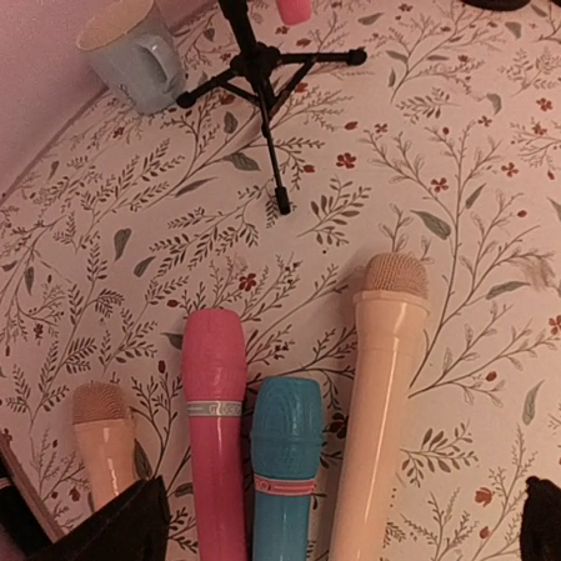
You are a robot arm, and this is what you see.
Q1. Would it be false to say the beige microphone at (101, 415) is to the left of the blue microphone at (287, 417) from the camera's view?
1: no
2: yes
A1. 1

Q2. Which side of the pink-headed mic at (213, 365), right or left as the camera sees it, would you poke so that it slides farther from the beige microphone at (101, 415)?
1: left
2: right
A2. 1

